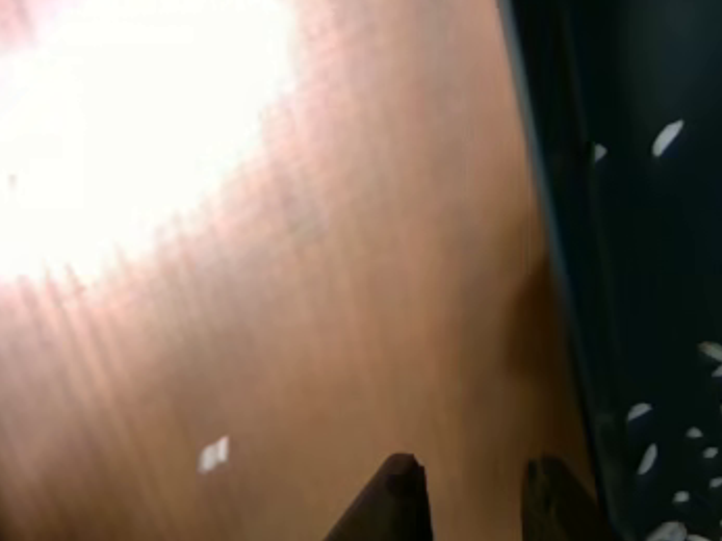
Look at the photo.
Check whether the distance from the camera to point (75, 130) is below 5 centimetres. No.
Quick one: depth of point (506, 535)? 13.6 centimetres.
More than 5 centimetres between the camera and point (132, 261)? Yes.
